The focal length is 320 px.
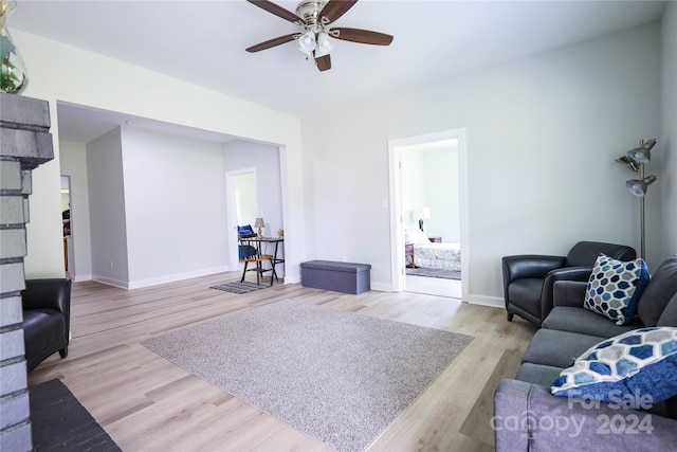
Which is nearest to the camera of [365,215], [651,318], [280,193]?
[651,318]

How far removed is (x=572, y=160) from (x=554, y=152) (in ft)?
0.60

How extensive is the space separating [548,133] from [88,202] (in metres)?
7.92

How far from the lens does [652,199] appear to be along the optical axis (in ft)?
9.73

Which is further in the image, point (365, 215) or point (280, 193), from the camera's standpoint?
point (280, 193)

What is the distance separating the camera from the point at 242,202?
10398 mm

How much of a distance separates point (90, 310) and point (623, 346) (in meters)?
5.36

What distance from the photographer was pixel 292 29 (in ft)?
9.57

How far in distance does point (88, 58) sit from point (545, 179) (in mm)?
4871

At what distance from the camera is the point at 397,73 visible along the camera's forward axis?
3875mm

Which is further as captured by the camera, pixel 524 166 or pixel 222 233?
pixel 222 233

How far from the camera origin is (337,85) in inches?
165

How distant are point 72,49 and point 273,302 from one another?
3455 mm

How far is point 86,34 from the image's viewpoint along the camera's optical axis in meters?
2.88

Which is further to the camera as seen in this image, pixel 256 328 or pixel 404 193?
pixel 404 193

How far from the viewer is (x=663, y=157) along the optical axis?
9.04 ft

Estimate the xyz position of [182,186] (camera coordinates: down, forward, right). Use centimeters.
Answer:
(-78, 638, -309)

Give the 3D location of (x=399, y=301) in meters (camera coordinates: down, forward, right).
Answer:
(1.00, 4.28, 0.81)

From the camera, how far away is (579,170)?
10.9 feet

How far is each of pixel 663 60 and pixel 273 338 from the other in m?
4.22

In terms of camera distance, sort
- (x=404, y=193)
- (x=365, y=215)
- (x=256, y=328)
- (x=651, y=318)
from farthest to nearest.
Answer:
(x=404, y=193) → (x=365, y=215) → (x=256, y=328) → (x=651, y=318)

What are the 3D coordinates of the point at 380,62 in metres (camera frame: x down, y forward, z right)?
(-1.81, 3.57, 0.46)

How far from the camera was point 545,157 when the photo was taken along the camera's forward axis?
3504 millimetres
